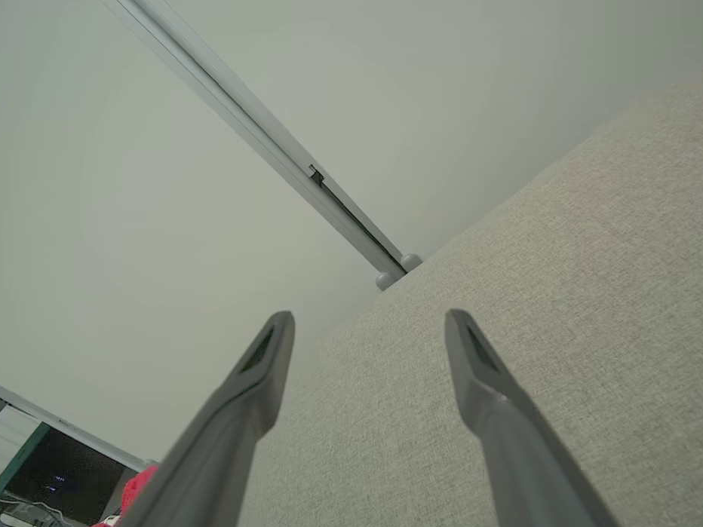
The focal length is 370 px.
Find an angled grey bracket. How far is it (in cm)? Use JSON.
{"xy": [137, 7], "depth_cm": 55.3}
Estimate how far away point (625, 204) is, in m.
0.267
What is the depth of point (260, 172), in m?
0.692
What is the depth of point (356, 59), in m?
0.607
